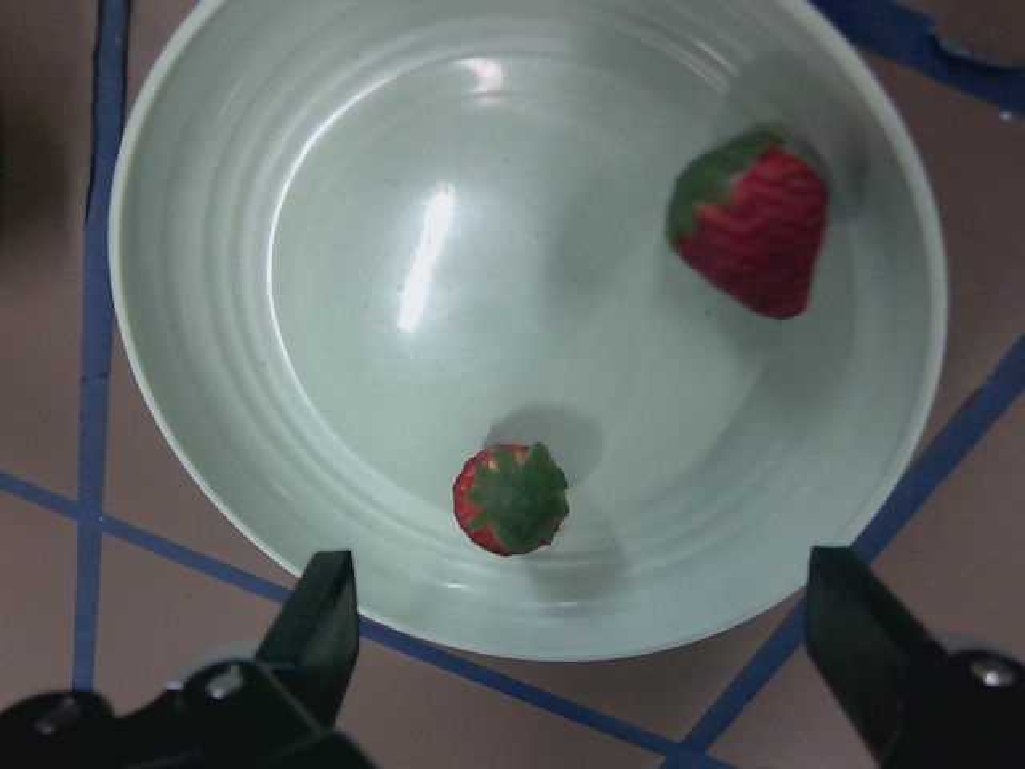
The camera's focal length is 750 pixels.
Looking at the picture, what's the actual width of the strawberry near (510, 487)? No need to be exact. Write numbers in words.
Twenty-nine millimetres
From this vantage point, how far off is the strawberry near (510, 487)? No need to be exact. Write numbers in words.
One hundred ninety-five millimetres
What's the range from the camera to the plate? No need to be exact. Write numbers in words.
One hundred ninety-two millimetres
